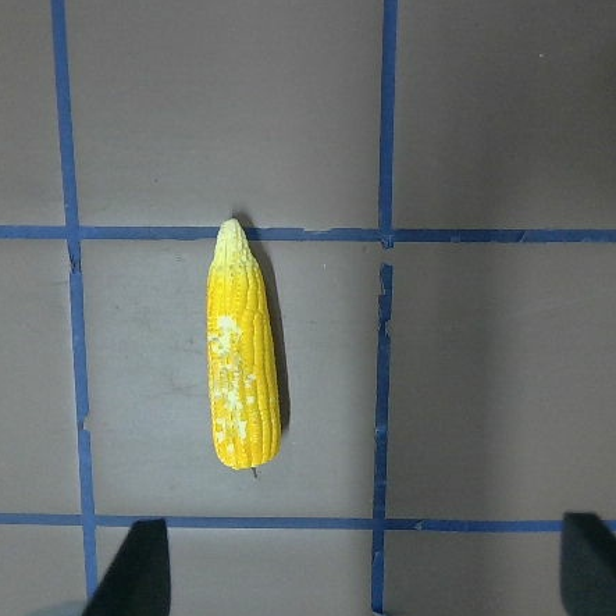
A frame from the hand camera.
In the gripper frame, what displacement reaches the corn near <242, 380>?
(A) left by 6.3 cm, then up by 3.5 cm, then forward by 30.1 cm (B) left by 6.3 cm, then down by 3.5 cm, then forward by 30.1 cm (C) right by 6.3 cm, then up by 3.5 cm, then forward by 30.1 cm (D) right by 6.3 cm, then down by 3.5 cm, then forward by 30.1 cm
B
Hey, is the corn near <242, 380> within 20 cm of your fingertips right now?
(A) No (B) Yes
A
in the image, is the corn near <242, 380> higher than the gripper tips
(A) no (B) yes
B
